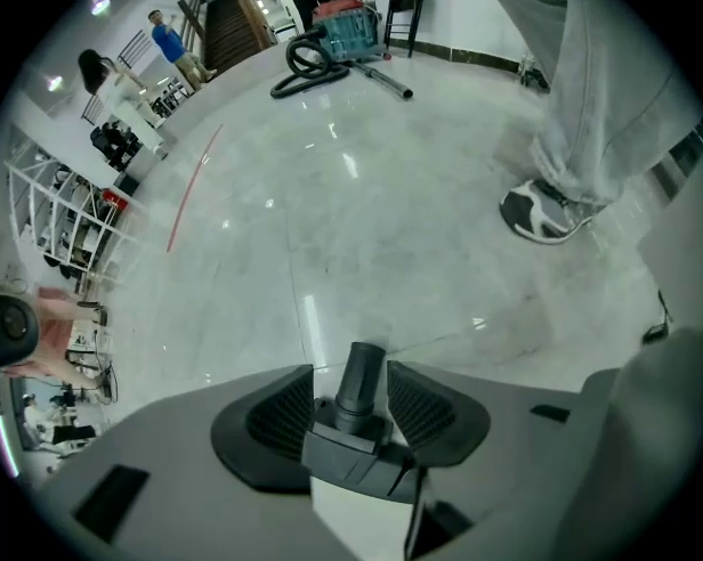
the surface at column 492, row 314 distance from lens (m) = 0.185
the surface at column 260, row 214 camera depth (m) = 0.309
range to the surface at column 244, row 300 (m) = 0.262
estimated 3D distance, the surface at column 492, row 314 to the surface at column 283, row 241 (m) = 0.330
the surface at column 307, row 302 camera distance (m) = 0.238
